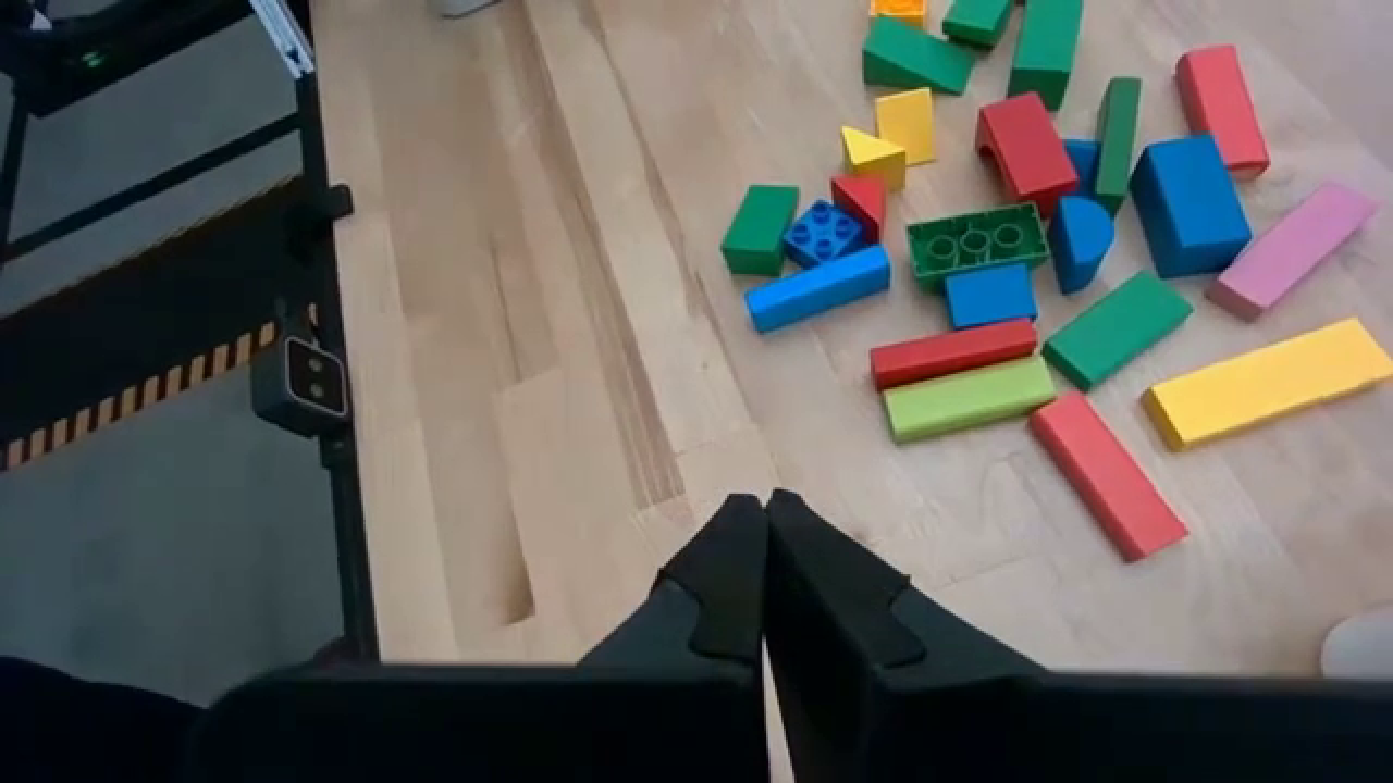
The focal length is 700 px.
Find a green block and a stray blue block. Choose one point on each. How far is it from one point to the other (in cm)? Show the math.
Green block: pixel (1143, 312), depth ≈ 32.8 cm
Stray blue block: pixel (1198, 229), depth ≈ 32.0 cm
Difference across the image ≈ 4.2 cm
Depth difference = 32.8 - 32.0 = 0.8 cm
Straight-line distance = √(difference across the image² + depth difference²) = √(4.2² + 0.8²) = 4.3 cm
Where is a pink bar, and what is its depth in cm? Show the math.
Pixel: (1289, 251)
Edge pixels: (1225, 308), (1354, 192)
Size in pixels = √((1354 - 1225)² + (308 - 192)²) = 173 px
Real size ≈ 8.0 cm
Distance from the camera = focal length × real size / size in pixels = 700 × 8.0 / 173 = 32.4 cm
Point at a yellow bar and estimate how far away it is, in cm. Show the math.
Pixel: (1328, 362)
Edge pixels: (1257, 351), (1278, 413)
Size in pixels = √((1278 - 1257)² + (413 - 351)²) = 65 px
Real size ≈ 2.8 cm
Distance from the camera = focal length × real size / size in pixels = 700 × 2.8 / 65 = 30.2 cm
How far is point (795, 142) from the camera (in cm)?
42.9
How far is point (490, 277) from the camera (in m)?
0.45
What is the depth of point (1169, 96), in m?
0.38
